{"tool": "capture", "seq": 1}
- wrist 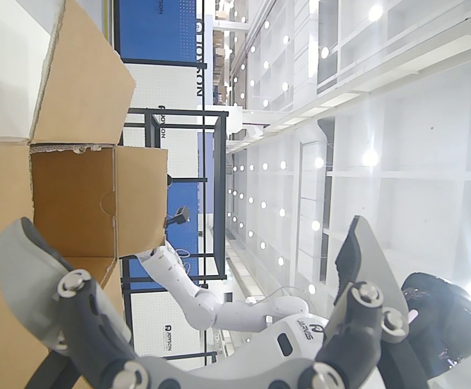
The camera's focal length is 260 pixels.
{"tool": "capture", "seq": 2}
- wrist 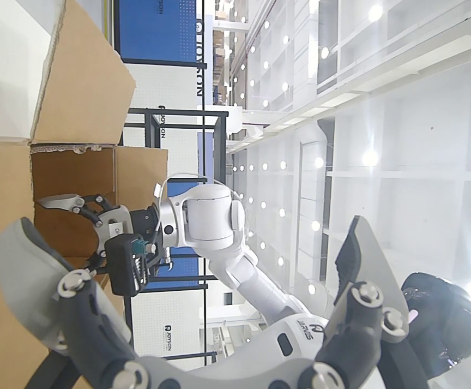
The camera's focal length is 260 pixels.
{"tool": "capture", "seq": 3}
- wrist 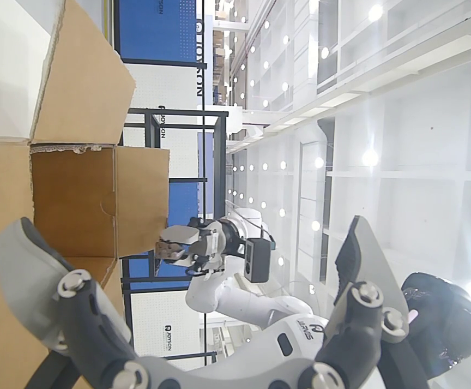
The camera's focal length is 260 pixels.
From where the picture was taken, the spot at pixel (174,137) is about 322 cm away.
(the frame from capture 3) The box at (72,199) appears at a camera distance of 49 cm.
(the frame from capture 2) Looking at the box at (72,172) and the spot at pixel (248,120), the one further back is the spot at pixel (248,120).
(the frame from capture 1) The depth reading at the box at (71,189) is 49 cm.
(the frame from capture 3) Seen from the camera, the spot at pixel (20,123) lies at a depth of 43 cm.
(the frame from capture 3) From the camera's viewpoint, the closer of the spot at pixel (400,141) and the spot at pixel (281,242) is the spot at pixel (400,141).
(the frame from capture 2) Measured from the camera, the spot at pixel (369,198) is 494 cm away.
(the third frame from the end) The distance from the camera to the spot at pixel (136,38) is 294 cm.
